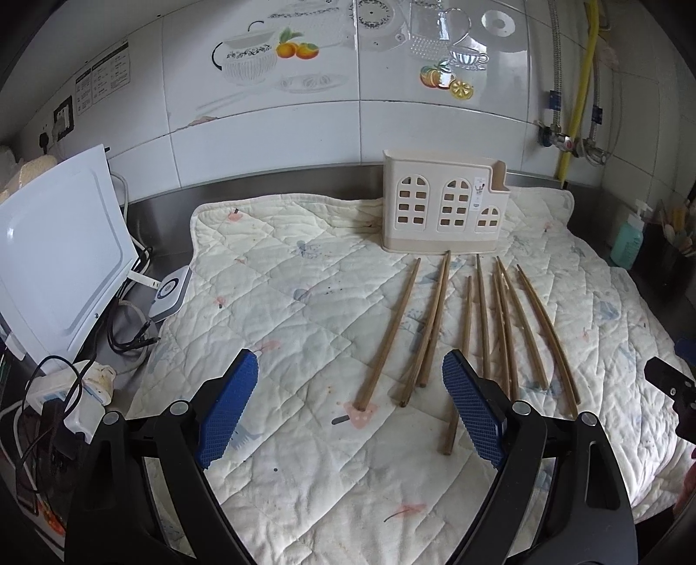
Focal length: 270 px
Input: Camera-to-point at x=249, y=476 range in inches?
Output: 6.0 inches
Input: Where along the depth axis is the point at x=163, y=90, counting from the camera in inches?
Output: 11.1 inches
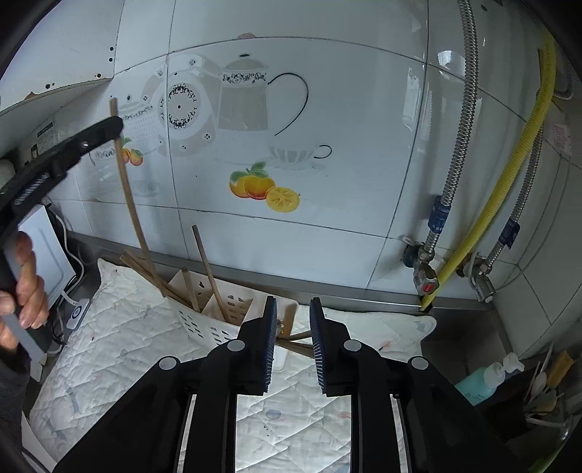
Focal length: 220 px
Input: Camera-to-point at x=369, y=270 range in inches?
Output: 13.6 inches
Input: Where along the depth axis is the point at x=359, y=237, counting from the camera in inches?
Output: 12.3 inches
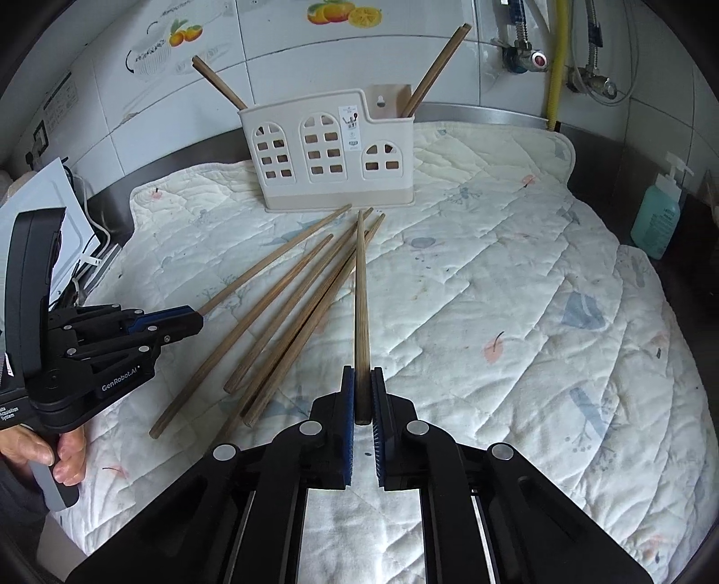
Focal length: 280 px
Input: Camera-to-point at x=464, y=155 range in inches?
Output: 12.8 inches
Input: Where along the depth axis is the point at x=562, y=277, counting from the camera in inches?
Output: 7.8 inches
